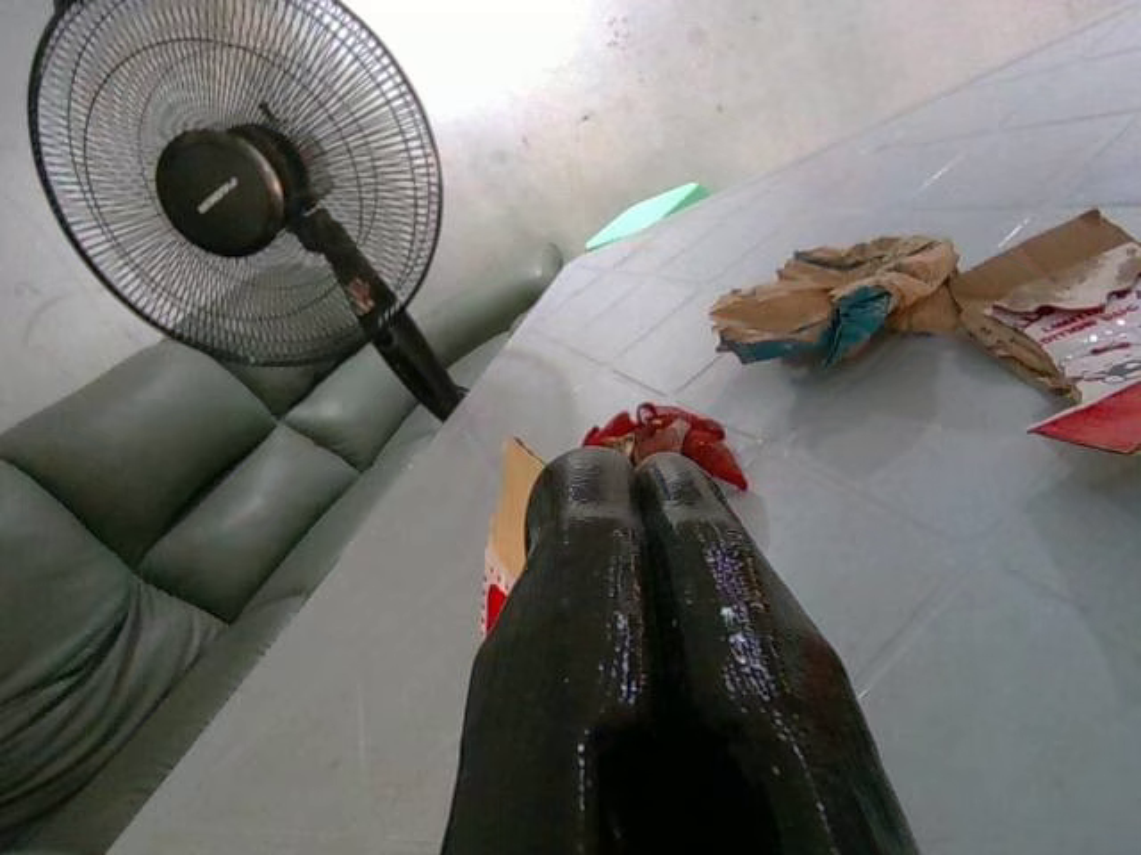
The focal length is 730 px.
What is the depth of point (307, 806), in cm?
29.1
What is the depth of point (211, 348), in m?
0.849
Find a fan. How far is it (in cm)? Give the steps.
Location: (236, 150)
Edges: (54, 209), (441, 209)
Size in the image = 441 - 54 = 387 px
True size ≈ 40.7 cm
Depth = focal length * true size / size in the image = 730 * 40.7 / 387 = 76.8 cm
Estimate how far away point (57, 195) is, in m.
0.761
